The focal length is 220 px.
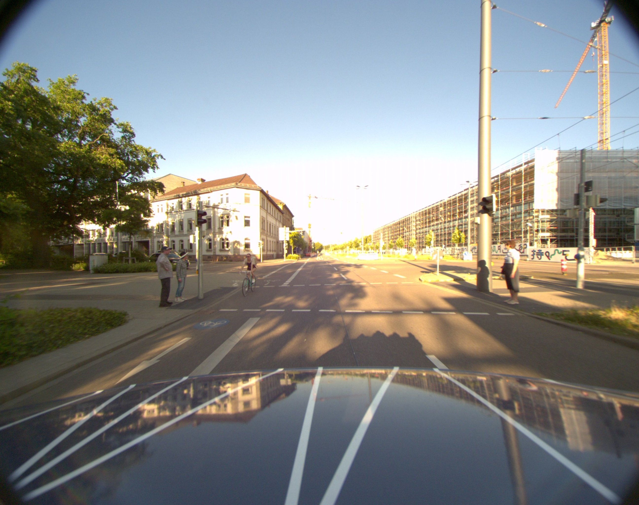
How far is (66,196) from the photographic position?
21.1 m

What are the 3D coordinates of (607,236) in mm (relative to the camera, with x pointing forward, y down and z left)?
(46587, -3878, -59509)

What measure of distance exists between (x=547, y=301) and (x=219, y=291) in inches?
459

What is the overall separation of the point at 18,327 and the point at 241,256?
33.8 m

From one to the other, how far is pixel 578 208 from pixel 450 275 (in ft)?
18.2

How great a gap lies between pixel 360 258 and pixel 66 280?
3324cm

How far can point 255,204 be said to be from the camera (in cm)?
3722

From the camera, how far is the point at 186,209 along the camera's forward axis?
4129cm

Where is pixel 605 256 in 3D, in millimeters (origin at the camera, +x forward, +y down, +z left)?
(31689, 186, -40195)

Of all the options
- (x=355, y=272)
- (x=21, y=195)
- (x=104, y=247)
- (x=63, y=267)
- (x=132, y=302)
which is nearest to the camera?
(x=132, y=302)

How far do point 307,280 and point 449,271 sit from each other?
31.9ft

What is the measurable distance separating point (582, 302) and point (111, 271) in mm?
24668

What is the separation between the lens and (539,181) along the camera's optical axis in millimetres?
44955

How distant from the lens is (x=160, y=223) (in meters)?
44.7

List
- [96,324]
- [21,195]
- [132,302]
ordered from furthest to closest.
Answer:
[21,195] > [132,302] > [96,324]

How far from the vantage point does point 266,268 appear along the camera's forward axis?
21416 mm

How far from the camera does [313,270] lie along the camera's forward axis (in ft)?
63.1

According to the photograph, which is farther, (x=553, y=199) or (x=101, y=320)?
(x=553, y=199)

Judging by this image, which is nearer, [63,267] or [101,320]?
[101,320]

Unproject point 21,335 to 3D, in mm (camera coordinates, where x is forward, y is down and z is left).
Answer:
(3424, 1221, 4566)

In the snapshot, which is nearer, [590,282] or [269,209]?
[590,282]

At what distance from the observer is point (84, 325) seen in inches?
169

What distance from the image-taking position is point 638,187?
44862mm
